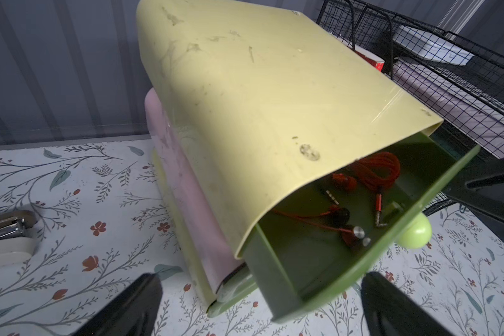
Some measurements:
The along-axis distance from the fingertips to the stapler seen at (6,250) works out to 3.3 inches.
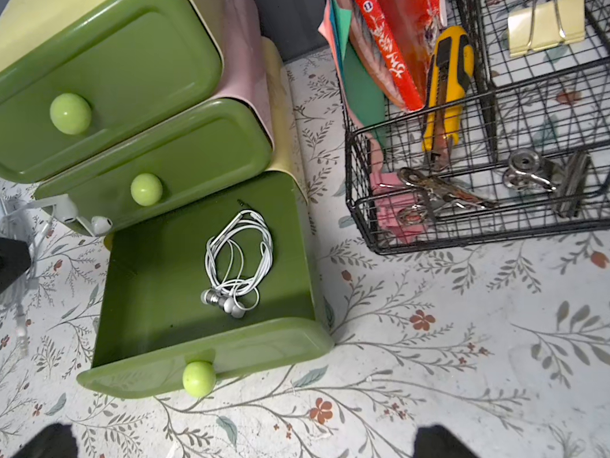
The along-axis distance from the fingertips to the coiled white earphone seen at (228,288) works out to 8.8 inches.
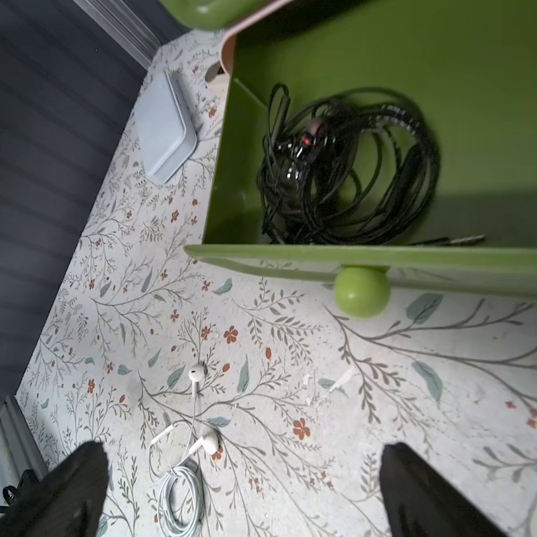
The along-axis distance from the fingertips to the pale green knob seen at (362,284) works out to 2.1 inches.
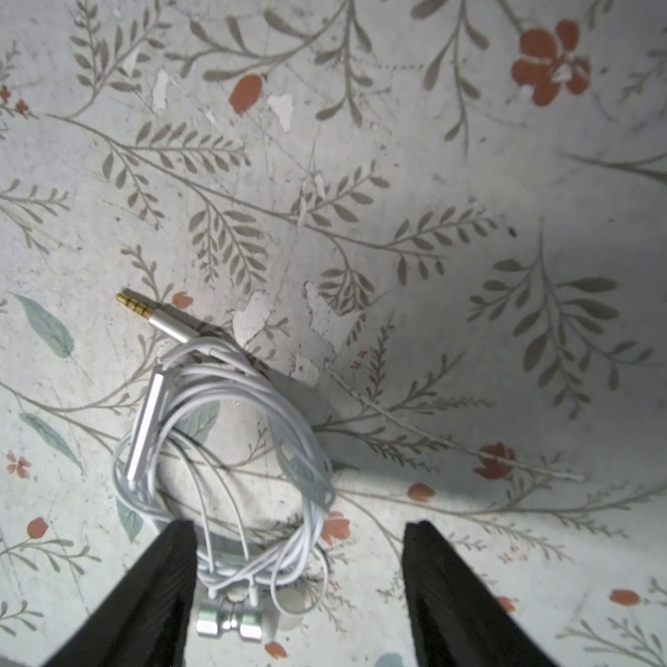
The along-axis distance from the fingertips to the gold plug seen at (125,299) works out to 2.0 inches.
